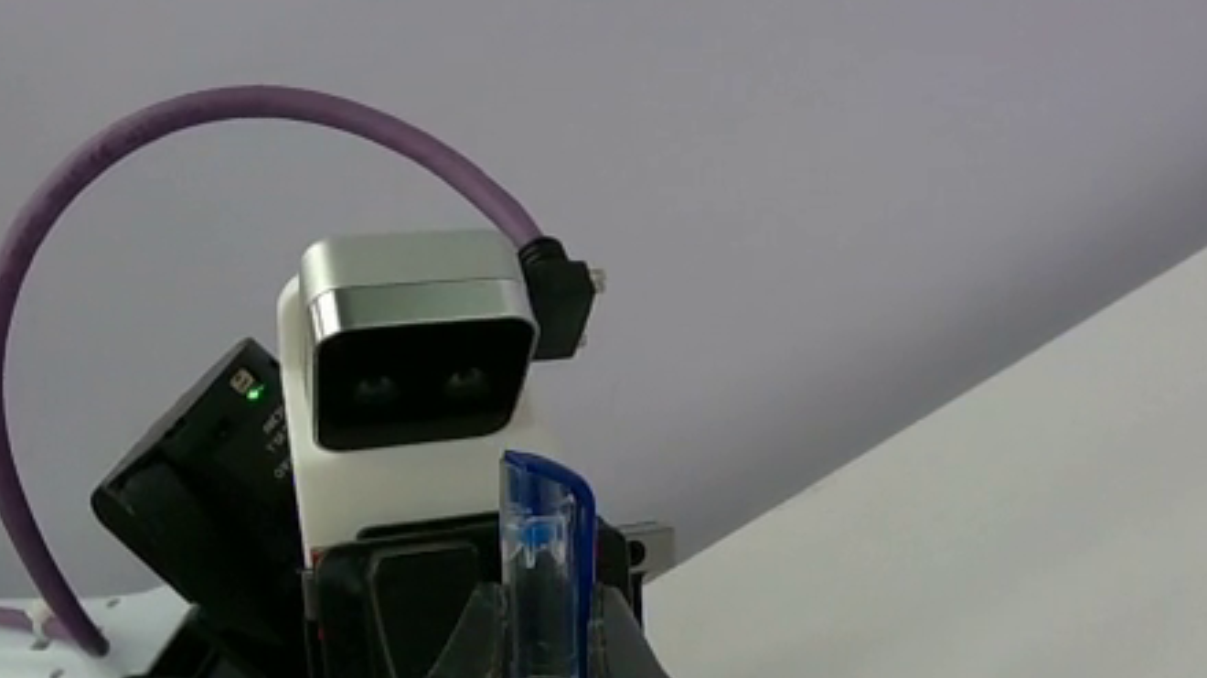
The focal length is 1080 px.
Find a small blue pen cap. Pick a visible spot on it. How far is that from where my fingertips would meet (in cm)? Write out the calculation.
Where the fingertips would meet: at (552, 617), depth ≈ 14.9 cm
Small blue pen cap: at (544, 511), depth ≈ 14.0 cm
Forward = object depth - fingertip depth = 14.0 - 14.9 = -0.9 cm
Right of the fingertips ≈ -0.1 cm
Down from the fingertips ≈ -1.5 cm
Total distance = sqrt(forward^2 + right^2 + down^2) = sqrt((-0.9)^2 + (-0.1)^2 + (-1.5)^2) = 1.8 cm
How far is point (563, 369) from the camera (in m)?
0.696
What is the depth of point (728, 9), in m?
0.618
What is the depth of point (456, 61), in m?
0.599
